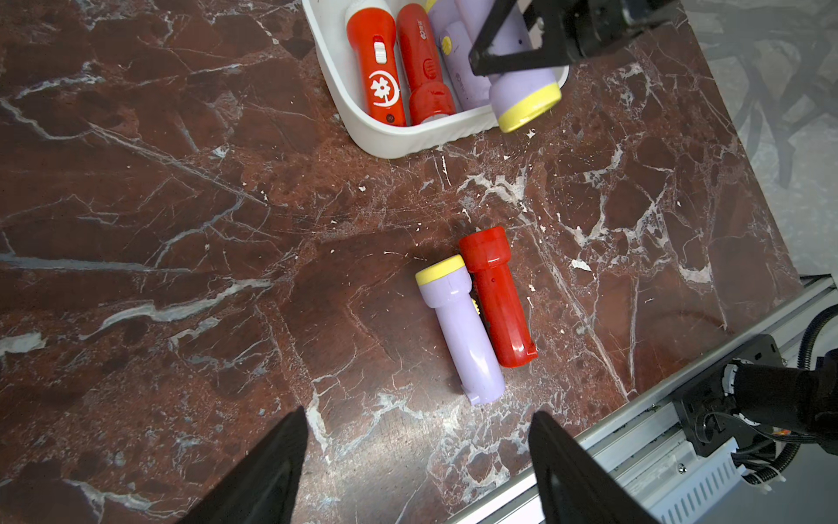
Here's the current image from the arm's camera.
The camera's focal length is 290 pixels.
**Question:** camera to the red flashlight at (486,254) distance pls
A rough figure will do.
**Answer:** From the viewpoint of this photo, the red flashlight at (486,254) is 27 cm away.

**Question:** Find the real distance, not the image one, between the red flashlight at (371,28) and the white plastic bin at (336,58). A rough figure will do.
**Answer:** The 3D distance between the red flashlight at (371,28) and the white plastic bin at (336,58) comes to 5 cm.

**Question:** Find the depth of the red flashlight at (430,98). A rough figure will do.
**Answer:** The red flashlight at (430,98) lies at roughly 27 cm from the camera.

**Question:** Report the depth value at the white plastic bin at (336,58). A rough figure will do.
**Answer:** The white plastic bin at (336,58) is at a depth of 30 cm.

